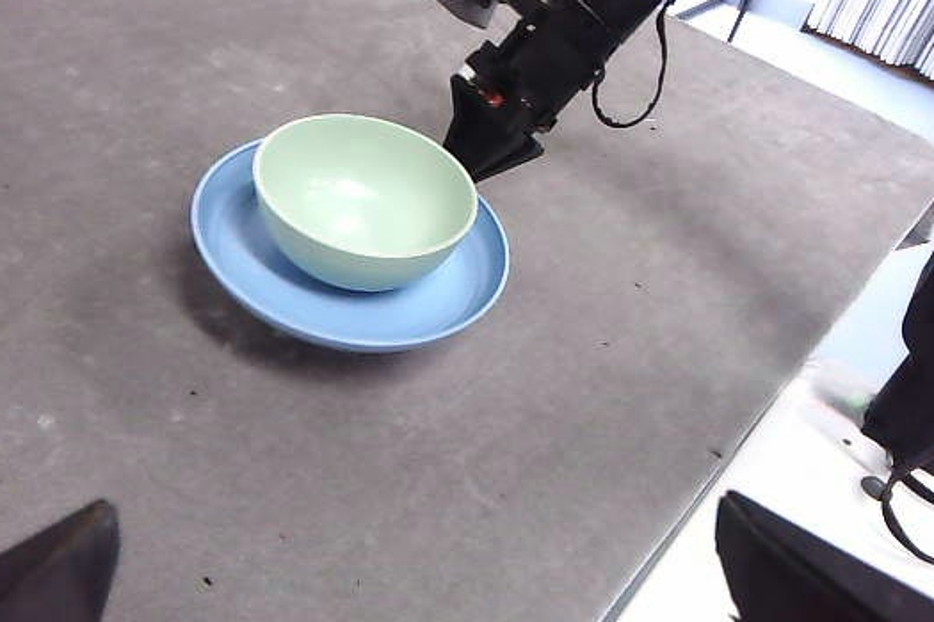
Measured left/right from the fingertips, the blue plate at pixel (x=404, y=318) sits 1.1 centimeters to the left.
From where the picture was taken, the blue plate is about 52.2 centimeters away.
